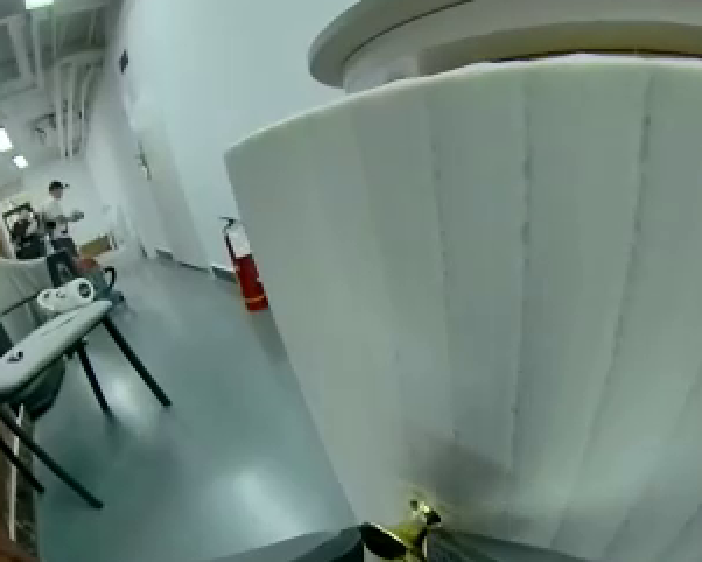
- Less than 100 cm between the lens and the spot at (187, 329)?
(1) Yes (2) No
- 2
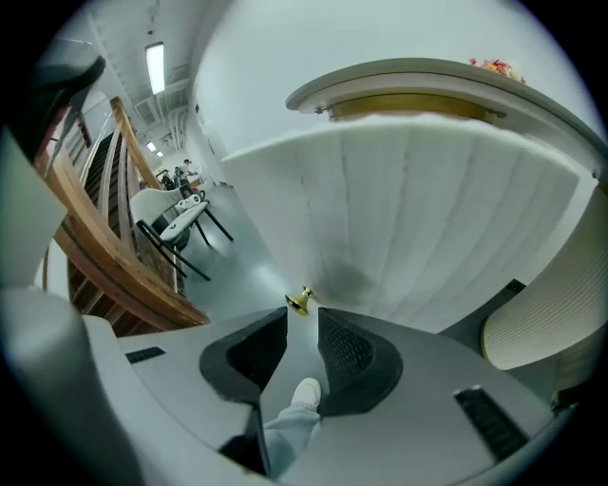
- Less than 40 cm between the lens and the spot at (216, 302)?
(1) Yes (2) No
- 2
